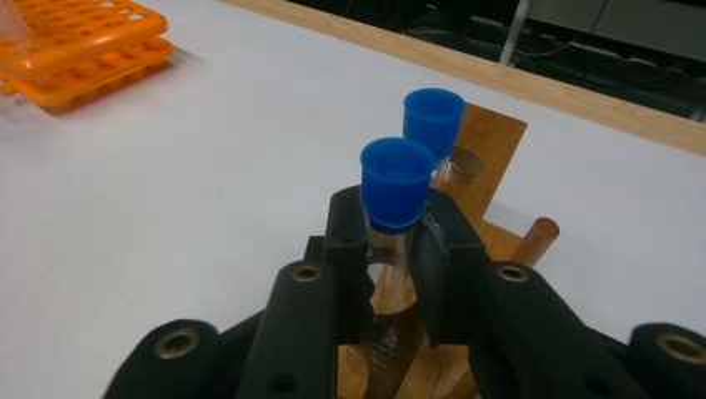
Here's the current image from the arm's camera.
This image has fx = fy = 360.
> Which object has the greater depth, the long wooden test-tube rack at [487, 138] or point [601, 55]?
Point [601, 55] is the farther one.
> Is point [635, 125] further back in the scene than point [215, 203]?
Yes.
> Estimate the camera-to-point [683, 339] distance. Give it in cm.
The depth is 5.6 centimeters.
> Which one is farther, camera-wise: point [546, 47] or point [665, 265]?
It would be point [546, 47].
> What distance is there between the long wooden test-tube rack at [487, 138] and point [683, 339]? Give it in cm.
My estimate is 10.8 centimeters.
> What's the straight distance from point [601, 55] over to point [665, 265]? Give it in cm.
That's roughly 197.7 centimeters.
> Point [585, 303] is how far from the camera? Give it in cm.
Maybe 19.5 centimeters.
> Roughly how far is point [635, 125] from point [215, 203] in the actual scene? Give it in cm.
About 38.3 centimeters.
